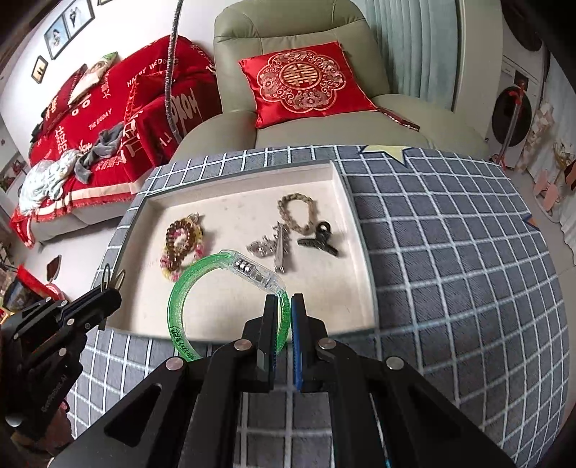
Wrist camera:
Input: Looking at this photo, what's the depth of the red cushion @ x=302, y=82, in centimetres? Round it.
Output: That's 60 centimetres.
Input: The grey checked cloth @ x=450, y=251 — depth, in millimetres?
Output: Depth: 203 millimetres.
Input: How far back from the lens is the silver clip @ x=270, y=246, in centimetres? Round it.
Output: 24 centimetres, roughly.
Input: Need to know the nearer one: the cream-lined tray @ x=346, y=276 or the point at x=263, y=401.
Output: The point at x=263, y=401 is nearer the lens.
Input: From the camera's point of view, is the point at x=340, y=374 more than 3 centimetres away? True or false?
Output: True.
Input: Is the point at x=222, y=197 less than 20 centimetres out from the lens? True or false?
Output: False.
